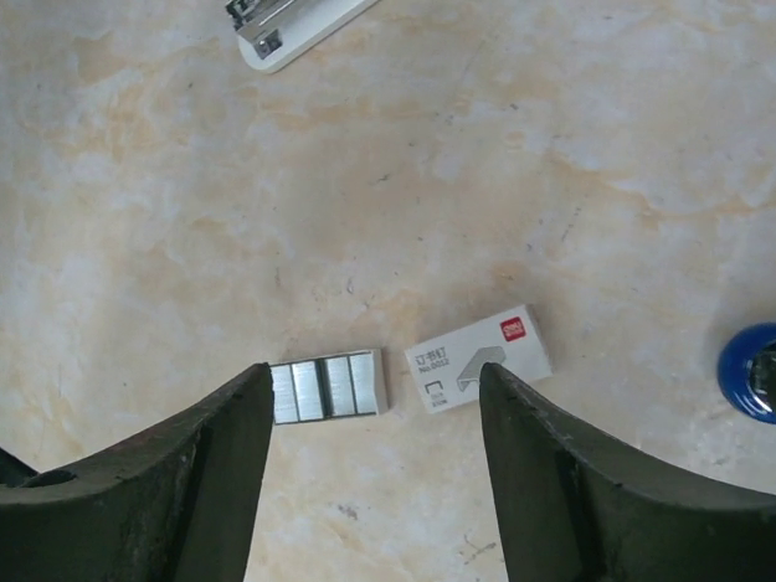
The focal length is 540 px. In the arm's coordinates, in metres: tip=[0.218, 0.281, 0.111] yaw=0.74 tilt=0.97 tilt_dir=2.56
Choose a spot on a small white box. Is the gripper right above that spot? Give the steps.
Small white box: pixel (500, 340)
Spot straight below the gripper: (443, 361)
Error right in the picture: about 0.023 m
Error up in the picture: about 0.009 m
Picture right, in the arm's axes = (cos(yaw), sin(yaw)) = (cos(0.74), sin(0.74)) = (0.738, 0.674)
Picture up, in the arm's axes = (-sin(yaw), cos(yaw)) = (-0.674, 0.738)
Move = error right * picture right + error up * picture up = 0.023 * (0.738, 0.674) + 0.009 * (-0.674, 0.738) = (0.011, 0.022) m
Target = tip + move = (0.218, 0.281) + (0.011, 0.022) = (0.229, 0.303) m
Distance to move = sqrt(0.011^2 + 0.022^2) = 0.025 m
Lined up (within 0.02 m)? 0.025 >= 0.02, so no
